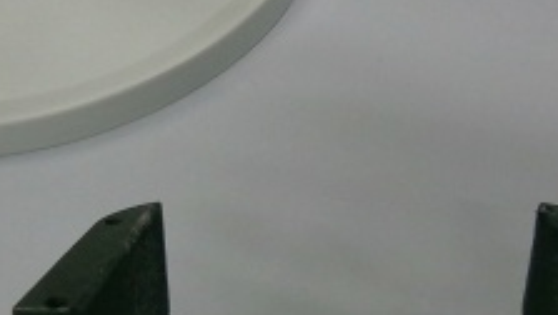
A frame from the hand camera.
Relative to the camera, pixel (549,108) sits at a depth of 15.8 cm.
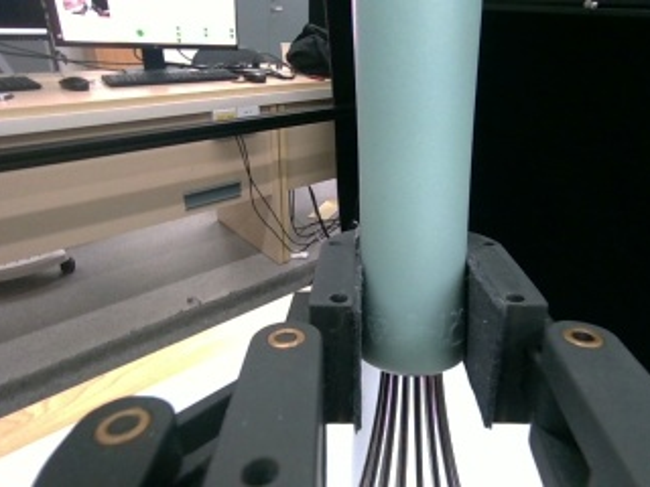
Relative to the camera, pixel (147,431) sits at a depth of 5.8 cm.
